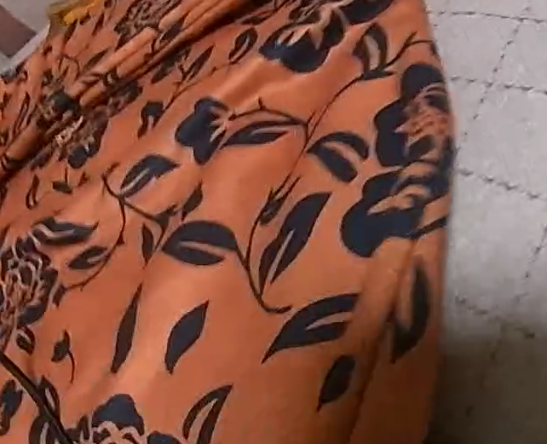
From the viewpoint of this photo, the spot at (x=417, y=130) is 145 mm away.
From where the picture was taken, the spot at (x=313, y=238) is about 141 mm away.
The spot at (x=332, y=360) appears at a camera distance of 115 mm.
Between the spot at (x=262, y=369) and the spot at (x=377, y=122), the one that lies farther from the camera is the spot at (x=377, y=122).
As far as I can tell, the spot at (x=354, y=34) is 187 mm from the camera.
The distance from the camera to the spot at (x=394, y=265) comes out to 122 mm.
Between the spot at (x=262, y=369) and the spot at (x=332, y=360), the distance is 19 mm.
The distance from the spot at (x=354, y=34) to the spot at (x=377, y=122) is 51 mm.
